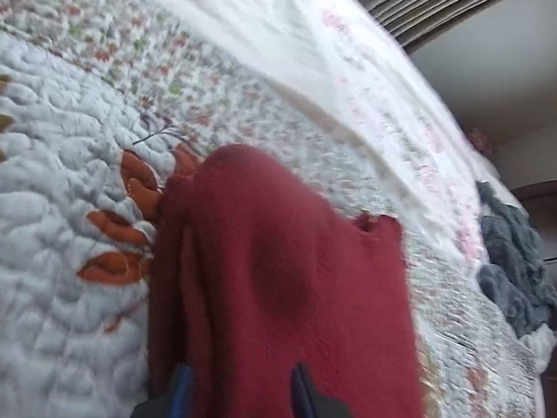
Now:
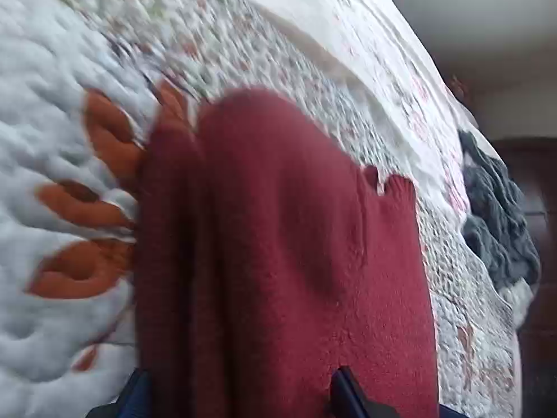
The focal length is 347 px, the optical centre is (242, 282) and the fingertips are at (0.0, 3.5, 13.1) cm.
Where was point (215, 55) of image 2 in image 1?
[223, 124]
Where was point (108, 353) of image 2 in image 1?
[127, 326]
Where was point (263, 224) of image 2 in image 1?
[236, 250]
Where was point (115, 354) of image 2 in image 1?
[132, 328]
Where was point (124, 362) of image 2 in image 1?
[138, 336]
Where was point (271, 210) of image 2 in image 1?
[244, 240]
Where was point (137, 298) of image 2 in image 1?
[151, 295]
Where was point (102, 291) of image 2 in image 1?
[128, 283]
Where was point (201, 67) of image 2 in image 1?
[211, 134]
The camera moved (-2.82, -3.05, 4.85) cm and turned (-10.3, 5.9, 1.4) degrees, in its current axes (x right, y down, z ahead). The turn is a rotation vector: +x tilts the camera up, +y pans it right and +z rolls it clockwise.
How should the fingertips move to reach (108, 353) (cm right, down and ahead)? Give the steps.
Match in image 1: (127, 326)
Lens distortion: small
Corrected for the turn = (127, 326) rotated by (10.3, -5.9, -1.4) degrees = (87, 267)
Disparity in y = 267 − 353 = -86 px
Pixels from centre = 267 − 282 = -15 px
Depth = (focal length × move down − pixels from centre × move ahead) / disparity = (347 × (-3.05) − (-15) × 4.85) / (-86) = (-1058.35 − (-72.75)) / (-86) = -985.6 / (-86) = 11.5 cm
Right of the camera ≈ -4.8 cm
Down from the camera ≈ 2.5 cm
From the fingertips = (right, down, depth) − fingertips = (-4.8, 2.5, 11.5) − (0.0, 3.5, 13.1) = (-4.8, -1.0, -1.6) cm
Between the fingers? maybe
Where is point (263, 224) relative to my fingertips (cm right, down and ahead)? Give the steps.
Match in image 1: (236, 250)
Lens distortion: small
Corrected for the turn = (236, 250) rotated by (10.3, -5.9, -1.4) degrees = (198, 185)
Disparity in x = 198 − 263 = -65 px
Pixels from centre = 198 − 242 = -44 px
Depth = (focal length × move right − pixels from centre × move ahead) / disparity = (347 × (-2.82) − (-44) × 4.85) / (-65) = (-978.54 − (-213.4)) / (-65) = -765.14 / (-65) = 11.8 cm
Right of the camera = (x − centre x) × depth / focal length = (263 − 242) × 11.8 / 347 = 0.7 cm
Down from the camera = (y − centre y) × depth / focal length = (224 − 282) × 11.8 / 347 = -2.0 cm
From the fingertips = (right, down, depth) − fingertips = (0.7, -2.0, 11.8) − (0.0, 3.5, 13.1) = (0.7, -5.5, -1.3) cm
Between the fingers? no
